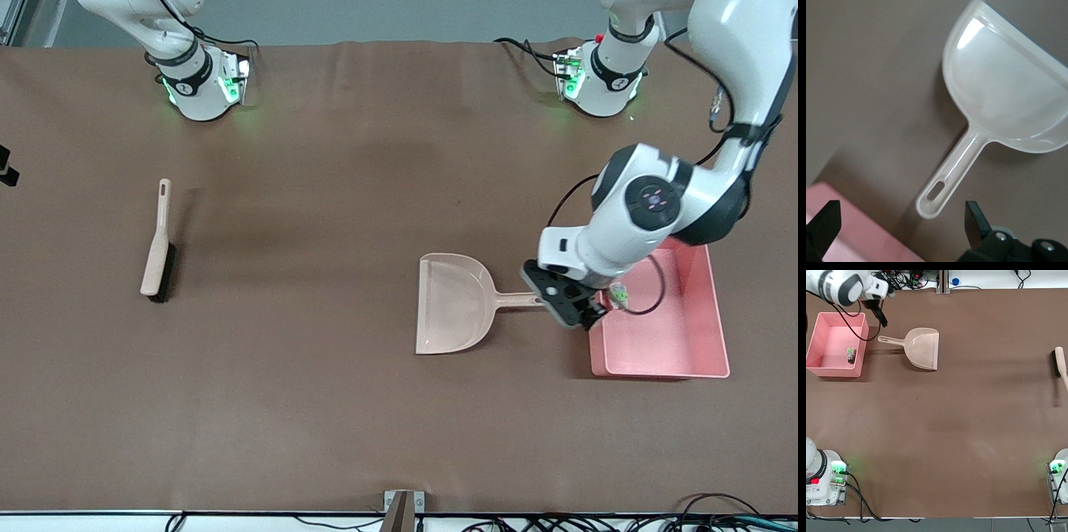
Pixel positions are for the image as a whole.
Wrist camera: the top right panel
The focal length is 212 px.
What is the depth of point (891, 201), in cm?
34.0
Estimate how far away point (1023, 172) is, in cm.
32.8
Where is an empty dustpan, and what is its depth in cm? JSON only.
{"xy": [1012, 92], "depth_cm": 32.0}
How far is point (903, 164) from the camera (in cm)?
33.6
